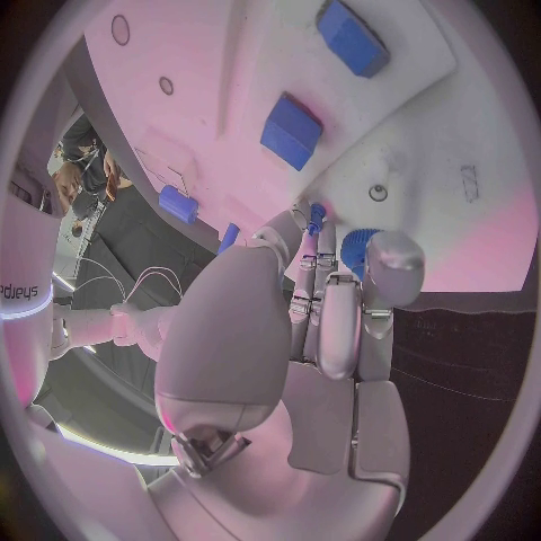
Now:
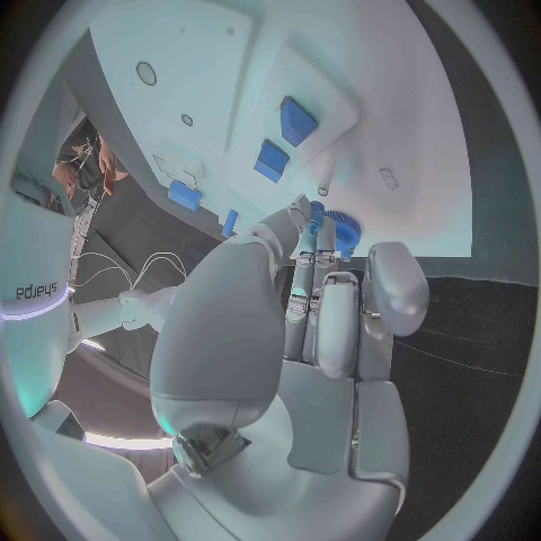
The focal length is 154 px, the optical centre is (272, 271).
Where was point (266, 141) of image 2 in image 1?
[284, 96]
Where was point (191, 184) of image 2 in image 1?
[181, 188]
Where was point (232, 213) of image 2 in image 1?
[232, 227]
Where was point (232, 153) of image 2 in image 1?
[230, 136]
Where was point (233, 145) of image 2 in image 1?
[231, 121]
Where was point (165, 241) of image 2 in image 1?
[166, 254]
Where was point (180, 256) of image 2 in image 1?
[180, 271]
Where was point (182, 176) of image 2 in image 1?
[170, 177]
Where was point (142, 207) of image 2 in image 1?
[146, 217]
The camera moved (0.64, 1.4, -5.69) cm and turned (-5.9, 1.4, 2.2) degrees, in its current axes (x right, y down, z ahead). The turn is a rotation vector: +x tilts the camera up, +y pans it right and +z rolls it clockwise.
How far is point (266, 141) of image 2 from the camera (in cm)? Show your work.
Match in image 1: (284, 96)
Lens distortion: too large to triangulate
Depth by eye ≈ 10.2 cm
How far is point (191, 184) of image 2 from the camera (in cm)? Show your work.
Match in image 1: (181, 188)
Lens distortion: too large to triangulate
Depth by eye ≈ 19.7 cm
